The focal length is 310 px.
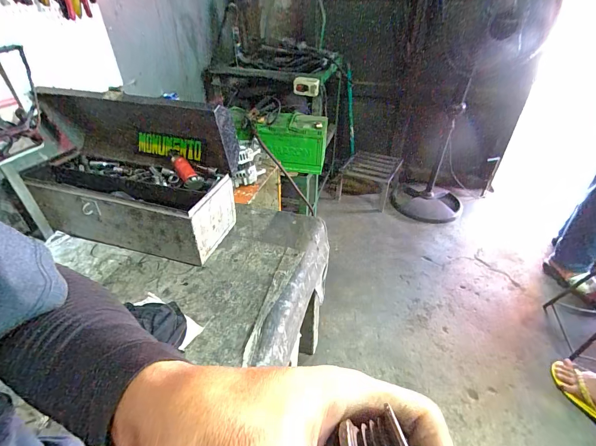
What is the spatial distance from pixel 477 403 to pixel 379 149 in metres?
1.51

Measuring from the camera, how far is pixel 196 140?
2.519 ft

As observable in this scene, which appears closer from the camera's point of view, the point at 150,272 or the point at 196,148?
the point at 150,272

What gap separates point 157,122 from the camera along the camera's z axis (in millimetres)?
770

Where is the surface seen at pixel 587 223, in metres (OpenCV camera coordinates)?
(1.349, 0.001, 1.434)

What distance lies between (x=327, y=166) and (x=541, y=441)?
1.65 meters

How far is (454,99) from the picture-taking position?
168.5 centimetres

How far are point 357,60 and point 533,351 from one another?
143.7 centimetres

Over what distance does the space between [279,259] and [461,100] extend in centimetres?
150.7

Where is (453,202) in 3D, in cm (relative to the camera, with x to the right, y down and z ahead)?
(97.0, -13.0, 191.4)

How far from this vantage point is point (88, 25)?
826 millimetres

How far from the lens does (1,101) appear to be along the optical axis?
57.2 centimetres

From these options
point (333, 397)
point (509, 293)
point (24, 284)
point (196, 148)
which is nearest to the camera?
point (333, 397)

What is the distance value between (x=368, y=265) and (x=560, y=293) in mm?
829

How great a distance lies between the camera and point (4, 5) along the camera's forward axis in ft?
2.18

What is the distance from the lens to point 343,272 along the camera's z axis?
1.48 m

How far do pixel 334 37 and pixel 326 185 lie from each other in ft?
3.48

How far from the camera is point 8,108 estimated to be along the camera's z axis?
0.58m

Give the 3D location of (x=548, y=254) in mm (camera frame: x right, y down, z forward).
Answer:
(1335, 170, 1634)

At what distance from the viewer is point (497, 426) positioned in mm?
962

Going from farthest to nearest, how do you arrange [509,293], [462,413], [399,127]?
[399,127] → [509,293] → [462,413]

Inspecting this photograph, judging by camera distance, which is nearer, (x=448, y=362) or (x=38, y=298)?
(x=38, y=298)

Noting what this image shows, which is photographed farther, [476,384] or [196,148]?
[476,384]
